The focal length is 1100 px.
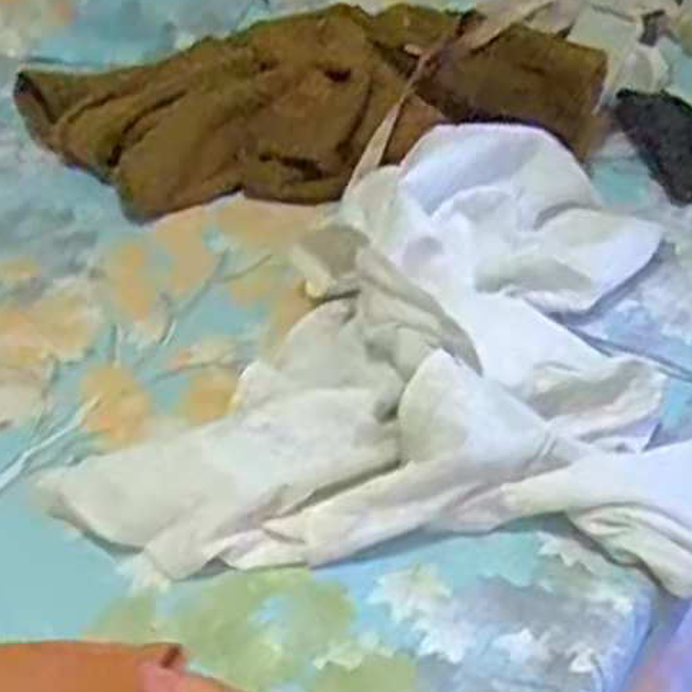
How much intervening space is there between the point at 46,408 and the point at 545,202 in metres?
0.381

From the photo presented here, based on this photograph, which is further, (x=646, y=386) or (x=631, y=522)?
(x=646, y=386)

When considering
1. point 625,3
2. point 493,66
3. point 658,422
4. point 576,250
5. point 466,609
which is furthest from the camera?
point 625,3

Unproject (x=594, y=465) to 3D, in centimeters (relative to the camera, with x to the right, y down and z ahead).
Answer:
(13.8, 6.6, 60.3)

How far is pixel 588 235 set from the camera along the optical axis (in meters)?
0.803

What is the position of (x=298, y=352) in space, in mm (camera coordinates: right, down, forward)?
(-31, 4, 724)

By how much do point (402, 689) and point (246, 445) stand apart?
0.522ft

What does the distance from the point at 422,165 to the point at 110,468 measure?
321 millimetres

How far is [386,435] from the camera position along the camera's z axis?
0.626 m

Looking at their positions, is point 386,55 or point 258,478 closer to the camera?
point 258,478

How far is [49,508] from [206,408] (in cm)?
13.0

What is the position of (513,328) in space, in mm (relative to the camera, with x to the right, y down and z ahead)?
(104, -11, 679)

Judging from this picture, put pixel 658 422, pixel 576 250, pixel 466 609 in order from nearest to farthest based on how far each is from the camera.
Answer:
pixel 466 609 → pixel 658 422 → pixel 576 250

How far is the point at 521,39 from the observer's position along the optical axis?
0.878 meters

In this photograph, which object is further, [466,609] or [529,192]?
[529,192]

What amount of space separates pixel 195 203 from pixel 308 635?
1.538 ft

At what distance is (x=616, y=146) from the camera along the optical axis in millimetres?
952

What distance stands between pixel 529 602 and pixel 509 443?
0.278ft

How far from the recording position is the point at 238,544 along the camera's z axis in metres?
0.595

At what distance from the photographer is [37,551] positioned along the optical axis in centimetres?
62.3

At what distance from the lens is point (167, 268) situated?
0.870m

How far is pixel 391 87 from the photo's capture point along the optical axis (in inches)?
36.77

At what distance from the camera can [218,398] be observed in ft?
2.392
